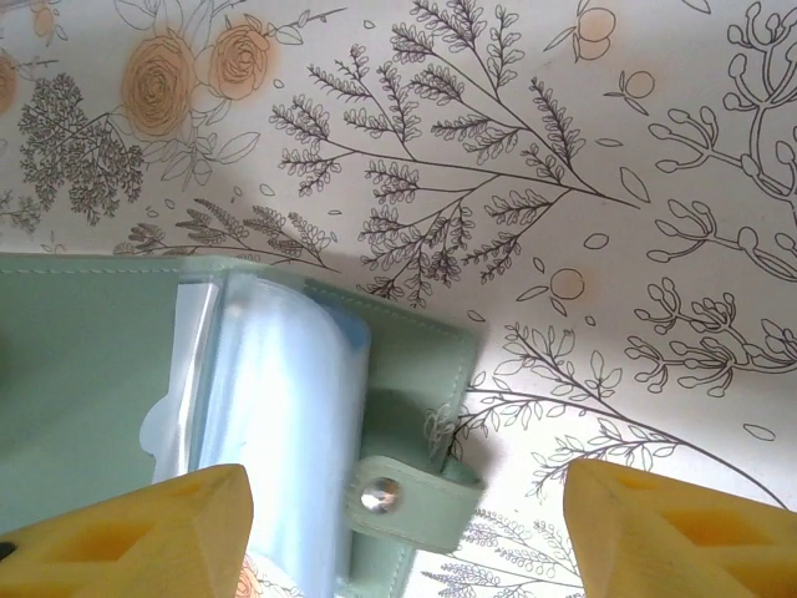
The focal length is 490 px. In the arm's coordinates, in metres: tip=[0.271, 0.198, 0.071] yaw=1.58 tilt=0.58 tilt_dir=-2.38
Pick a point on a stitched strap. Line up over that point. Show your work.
Stitched strap: pixel (436, 505)
Where the gripper would land: (485, 412)
Error right in the image: about -0.010 m
Error up in the image: about -0.023 m
Image right, in the arm's axes = (cos(yaw), sin(yaw)) = (cos(1.58), sin(1.58)) = (-0.009, 1.000)
Image up, in the arm's axes = (-sin(yaw), cos(yaw)) = (-1.000, -0.009)
Move = error right * image right + error up * image up = -0.010 * (-0.009, 1.000) + (-0.023) * (-1.000, -0.009) = (0.023, -0.010) m
Target = tip + move = (0.271, 0.198) + (0.023, -0.010) = (0.294, 0.188) m
Distance to move = sqrt(0.023^2 + (-0.010)^2) = 0.025 m
Already lined up (within 0.02 m)? 0.025 >= 0.02, so no
